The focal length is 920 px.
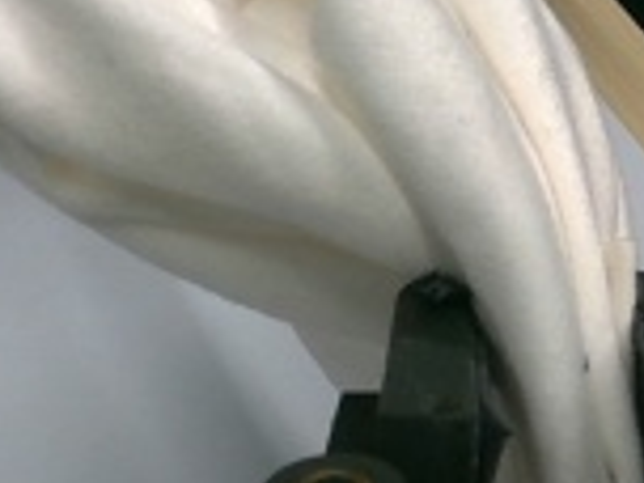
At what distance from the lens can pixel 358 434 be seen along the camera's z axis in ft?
0.271

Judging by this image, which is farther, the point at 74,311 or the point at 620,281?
the point at 74,311

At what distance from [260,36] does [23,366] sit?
0.599 ft

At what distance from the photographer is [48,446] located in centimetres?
24.6

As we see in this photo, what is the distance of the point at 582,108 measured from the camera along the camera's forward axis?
0.106 meters

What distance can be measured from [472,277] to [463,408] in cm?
2.0

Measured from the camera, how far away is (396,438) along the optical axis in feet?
0.247

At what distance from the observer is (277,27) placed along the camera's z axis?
0.326 ft

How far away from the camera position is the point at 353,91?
0.093 m

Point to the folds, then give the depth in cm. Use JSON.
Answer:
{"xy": [273, 57], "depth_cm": 9.8}

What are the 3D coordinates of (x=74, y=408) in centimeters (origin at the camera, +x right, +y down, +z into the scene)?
(-6.4, 4.5, 25.4)

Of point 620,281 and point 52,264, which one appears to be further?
point 52,264

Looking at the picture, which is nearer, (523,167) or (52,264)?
(523,167)

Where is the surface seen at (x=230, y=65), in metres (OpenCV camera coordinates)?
(-0.009, -0.017, 0.094)

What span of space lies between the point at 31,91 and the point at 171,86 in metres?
0.015

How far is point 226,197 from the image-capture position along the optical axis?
101 millimetres

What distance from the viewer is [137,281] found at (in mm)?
284

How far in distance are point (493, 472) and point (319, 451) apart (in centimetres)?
18.0
